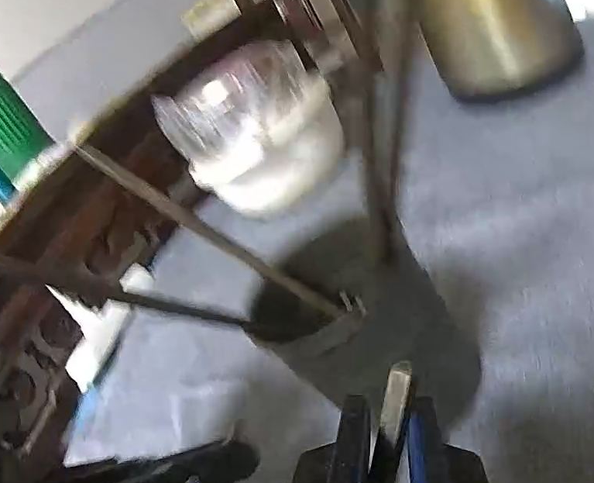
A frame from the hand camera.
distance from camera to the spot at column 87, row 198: 61 cm
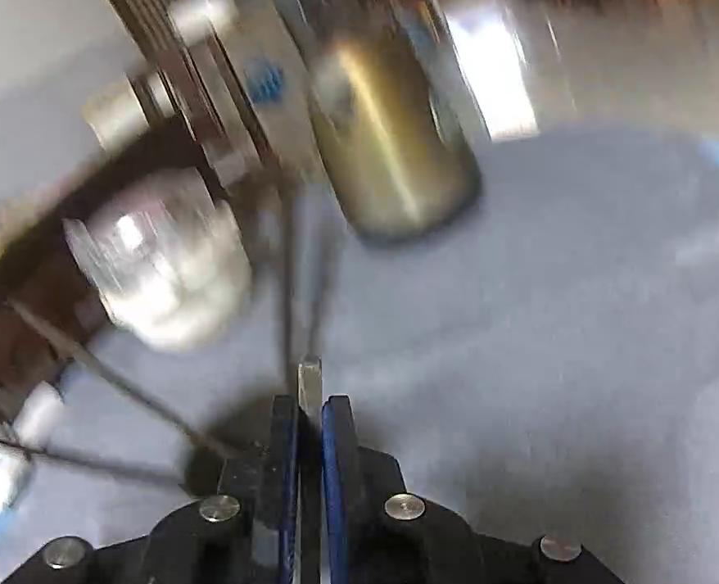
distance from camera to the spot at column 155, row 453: 43 cm
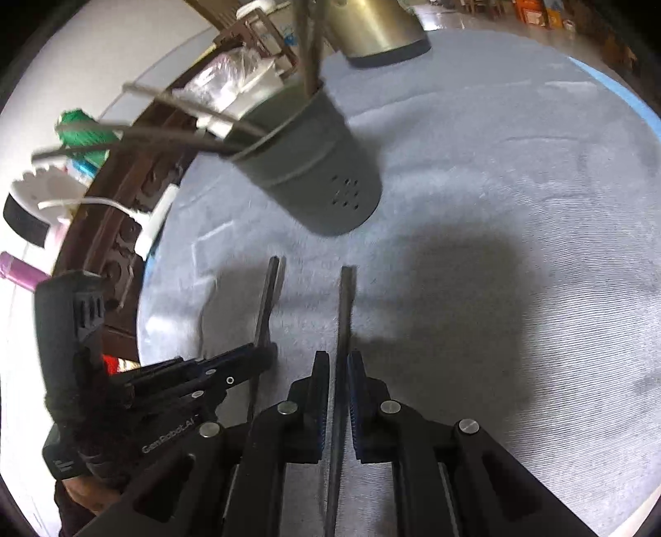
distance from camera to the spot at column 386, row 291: 16 cm
